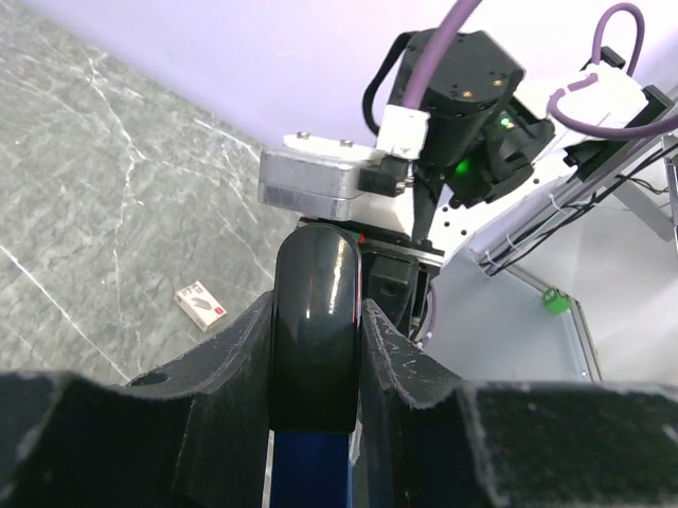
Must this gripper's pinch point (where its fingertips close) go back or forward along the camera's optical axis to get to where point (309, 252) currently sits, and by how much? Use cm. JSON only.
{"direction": "back", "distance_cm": 2.1}

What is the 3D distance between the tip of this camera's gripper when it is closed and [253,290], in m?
0.392

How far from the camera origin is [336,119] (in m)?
0.718

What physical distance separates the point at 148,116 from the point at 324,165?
0.582 meters

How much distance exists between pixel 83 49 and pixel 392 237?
27.38 inches

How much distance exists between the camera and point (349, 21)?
614 mm

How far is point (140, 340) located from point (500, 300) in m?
0.636

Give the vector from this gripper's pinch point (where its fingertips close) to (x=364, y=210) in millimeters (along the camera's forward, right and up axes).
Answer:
(50, 19, 40)

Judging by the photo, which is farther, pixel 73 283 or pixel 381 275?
pixel 73 283

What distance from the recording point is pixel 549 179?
1.509 feet

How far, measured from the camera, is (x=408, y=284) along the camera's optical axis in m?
0.199

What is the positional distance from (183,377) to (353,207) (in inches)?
4.06

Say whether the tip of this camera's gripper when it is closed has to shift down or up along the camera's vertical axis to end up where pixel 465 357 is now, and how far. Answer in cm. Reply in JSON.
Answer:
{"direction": "down", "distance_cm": 13.9}

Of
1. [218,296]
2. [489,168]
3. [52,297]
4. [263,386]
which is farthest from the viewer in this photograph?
[218,296]

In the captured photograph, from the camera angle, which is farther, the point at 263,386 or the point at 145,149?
the point at 145,149

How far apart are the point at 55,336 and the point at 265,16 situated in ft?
1.734

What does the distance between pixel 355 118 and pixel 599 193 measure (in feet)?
1.419

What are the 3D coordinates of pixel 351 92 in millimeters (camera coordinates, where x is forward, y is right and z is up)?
(684, 22, 271)

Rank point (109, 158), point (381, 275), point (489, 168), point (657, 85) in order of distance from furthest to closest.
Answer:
point (657, 85)
point (109, 158)
point (489, 168)
point (381, 275)

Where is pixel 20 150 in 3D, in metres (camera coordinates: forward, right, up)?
(0.486, -0.376, 0.126)

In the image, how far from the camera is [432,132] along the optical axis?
0.723ft

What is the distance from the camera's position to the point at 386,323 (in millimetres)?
118

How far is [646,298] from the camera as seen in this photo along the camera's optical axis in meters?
0.963

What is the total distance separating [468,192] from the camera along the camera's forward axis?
29.4 cm

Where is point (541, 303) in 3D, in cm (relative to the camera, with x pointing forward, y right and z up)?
(86.8, 43.0, -9.8)

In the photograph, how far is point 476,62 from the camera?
0.213m

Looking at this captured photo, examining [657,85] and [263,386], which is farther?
[657,85]
